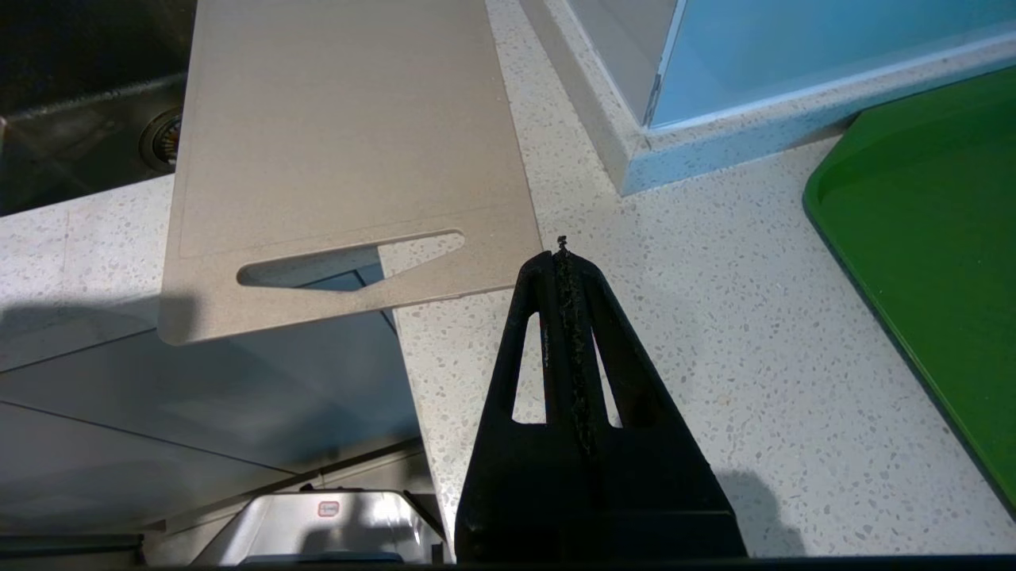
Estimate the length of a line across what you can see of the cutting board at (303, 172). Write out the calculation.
Actual size ≈ 25.3 cm
Edge pixels: (175, 172), (525, 172)
Size in the image = 525 − 175 = 350 px
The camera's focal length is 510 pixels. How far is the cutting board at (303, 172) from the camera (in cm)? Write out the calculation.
Distance = focal length × actual size / size in the image = 510 × 25.3 / 350 = 36.9 cm
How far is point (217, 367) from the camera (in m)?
0.450
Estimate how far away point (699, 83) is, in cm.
29.1
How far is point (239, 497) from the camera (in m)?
1.014
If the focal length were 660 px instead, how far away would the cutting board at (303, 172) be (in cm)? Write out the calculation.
Distance = focal length × actual size / size in the image = 660 × 25.3 / 350 = 47.7 cm
